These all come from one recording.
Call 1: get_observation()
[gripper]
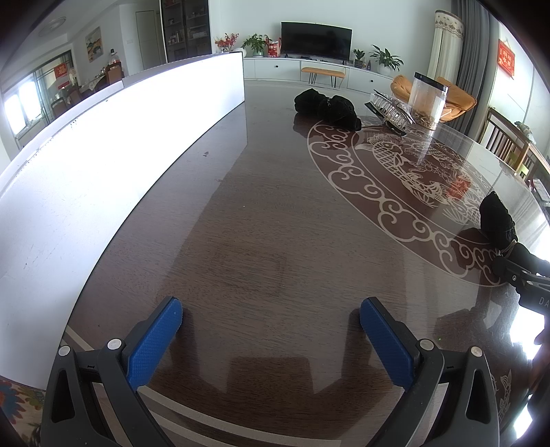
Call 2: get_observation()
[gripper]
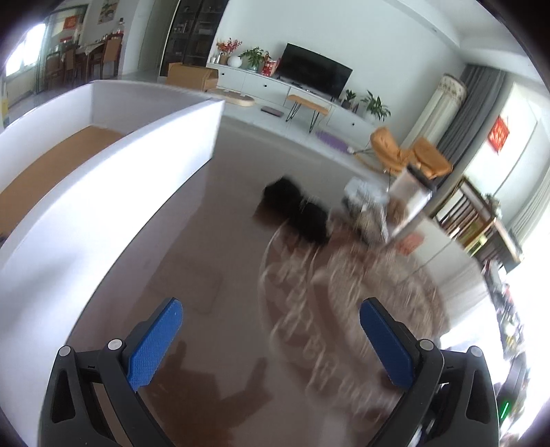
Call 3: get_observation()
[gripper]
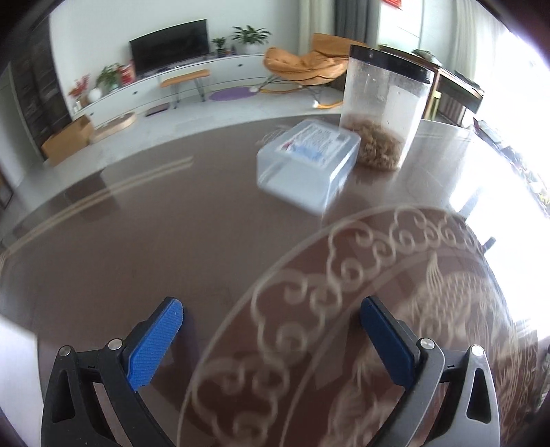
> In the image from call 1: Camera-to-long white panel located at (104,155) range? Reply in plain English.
Looking through the camera, the long white panel located at (104,155) is about 0.114 m away.
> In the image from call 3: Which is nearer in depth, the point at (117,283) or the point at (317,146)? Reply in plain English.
Between the point at (317,146) and the point at (117,283), the nearer to the camera turns out to be the point at (117,283).
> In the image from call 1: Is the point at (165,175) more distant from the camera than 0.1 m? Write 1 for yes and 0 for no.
1
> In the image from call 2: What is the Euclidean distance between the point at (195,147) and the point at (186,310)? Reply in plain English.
The point at (195,147) and the point at (186,310) are 0.197 m apart.
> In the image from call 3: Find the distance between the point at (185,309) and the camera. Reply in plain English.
The point at (185,309) lies at roughly 0.124 m from the camera.
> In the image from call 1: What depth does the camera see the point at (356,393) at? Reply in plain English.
The point at (356,393) is at a depth of 0.086 m.
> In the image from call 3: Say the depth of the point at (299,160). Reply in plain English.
The camera is separated from the point at (299,160) by 0.154 m.
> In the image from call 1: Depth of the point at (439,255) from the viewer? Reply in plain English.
In camera coordinates, the point at (439,255) has a depth of 0.137 m.
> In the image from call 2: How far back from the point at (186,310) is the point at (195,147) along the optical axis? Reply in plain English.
The camera's distance to the point at (195,147) is greater than its distance to the point at (186,310) by 0.073 m.
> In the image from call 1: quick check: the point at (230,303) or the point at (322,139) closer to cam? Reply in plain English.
Depth-wise, of the point at (230,303) and the point at (322,139), the nearer is the point at (230,303).
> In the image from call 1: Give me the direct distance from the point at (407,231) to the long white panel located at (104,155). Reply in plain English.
The distance from the point at (407,231) to the long white panel located at (104,155) is 0.251 m.
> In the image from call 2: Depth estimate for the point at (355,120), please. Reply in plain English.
The distance from the camera to the point at (355,120) is 2.248 m.
